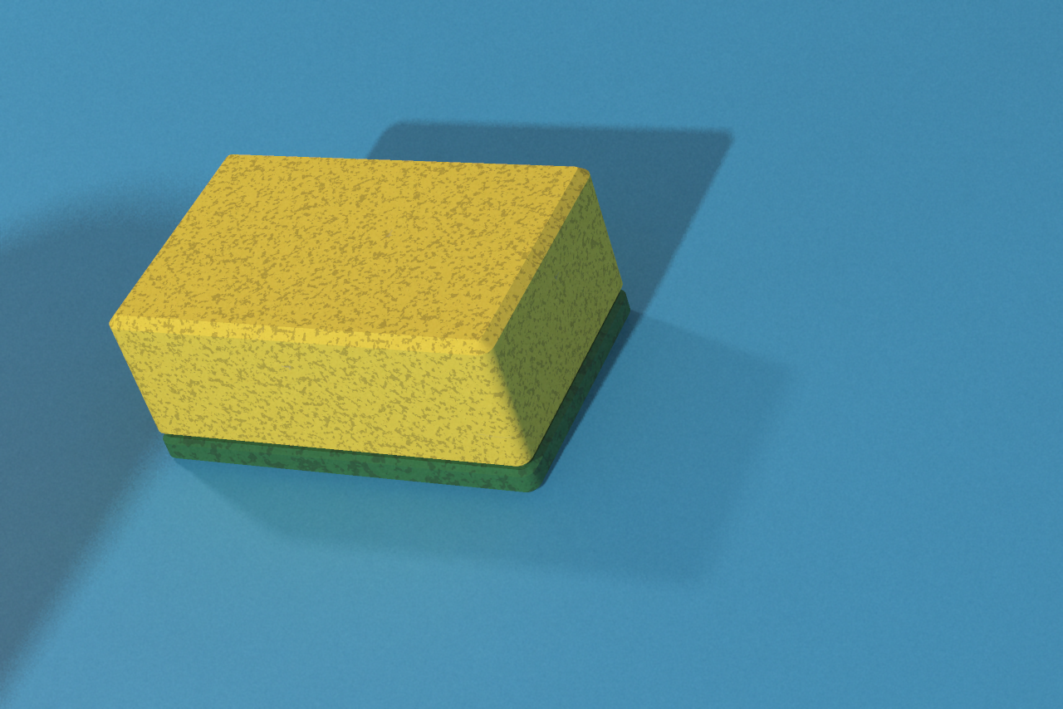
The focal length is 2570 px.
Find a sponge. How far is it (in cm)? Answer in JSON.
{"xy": [378, 318], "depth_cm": 48.3}
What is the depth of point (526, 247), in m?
0.488
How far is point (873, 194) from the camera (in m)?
0.536
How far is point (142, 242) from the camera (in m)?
0.592
